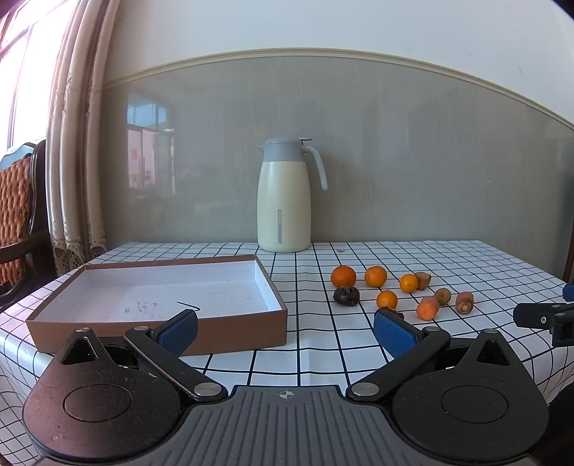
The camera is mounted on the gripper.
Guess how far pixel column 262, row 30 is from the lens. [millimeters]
Approximately 617 mm
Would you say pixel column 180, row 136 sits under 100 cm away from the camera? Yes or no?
Yes
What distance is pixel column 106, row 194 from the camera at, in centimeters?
Approximately 74.0 cm
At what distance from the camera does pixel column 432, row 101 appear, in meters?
Approximately 0.652 m
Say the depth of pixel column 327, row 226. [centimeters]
Approximately 75.3 cm
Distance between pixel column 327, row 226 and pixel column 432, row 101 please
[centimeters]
Approximately 52.9 cm
